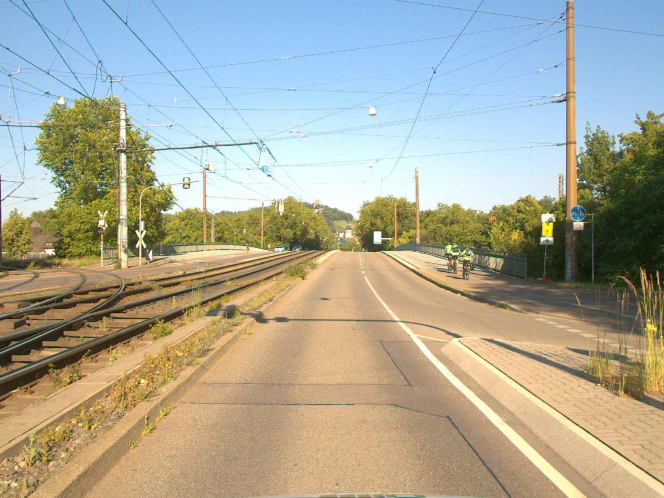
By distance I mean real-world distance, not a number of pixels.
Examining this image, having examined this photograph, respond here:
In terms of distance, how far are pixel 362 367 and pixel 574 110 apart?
2319cm

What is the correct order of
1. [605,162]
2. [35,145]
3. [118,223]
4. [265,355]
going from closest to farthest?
1. [265,355]
2. [605,162]
3. [118,223]
4. [35,145]

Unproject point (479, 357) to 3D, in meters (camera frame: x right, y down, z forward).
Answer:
(2.01, 1.41, 9.12)

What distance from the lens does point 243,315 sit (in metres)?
14.6

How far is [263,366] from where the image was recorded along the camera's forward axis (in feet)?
29.6

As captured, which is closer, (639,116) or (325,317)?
(325,317)

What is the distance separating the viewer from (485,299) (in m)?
20.6

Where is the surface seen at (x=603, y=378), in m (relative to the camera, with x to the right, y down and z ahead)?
(2.86, 1.30, 7.04)

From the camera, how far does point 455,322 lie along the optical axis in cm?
1481

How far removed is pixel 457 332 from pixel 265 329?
3795 millimetres

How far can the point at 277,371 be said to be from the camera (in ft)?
28.7

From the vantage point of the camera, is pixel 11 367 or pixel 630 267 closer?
pixel 11 367

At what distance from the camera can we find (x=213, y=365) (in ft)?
28.6

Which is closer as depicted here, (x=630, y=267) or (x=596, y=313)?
(x=596, y=313)

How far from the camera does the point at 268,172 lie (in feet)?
129

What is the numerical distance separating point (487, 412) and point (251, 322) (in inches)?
292

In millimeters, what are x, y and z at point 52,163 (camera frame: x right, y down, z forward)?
(-25165, -7335, 60622)

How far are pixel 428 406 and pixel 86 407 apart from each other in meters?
3.26

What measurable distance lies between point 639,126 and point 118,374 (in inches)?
1035

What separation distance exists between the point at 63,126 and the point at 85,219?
8.25 m

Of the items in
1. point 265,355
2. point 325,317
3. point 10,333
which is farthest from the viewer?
point 325,317

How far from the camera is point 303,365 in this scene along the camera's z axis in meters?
9.11

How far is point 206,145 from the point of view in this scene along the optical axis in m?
37.1
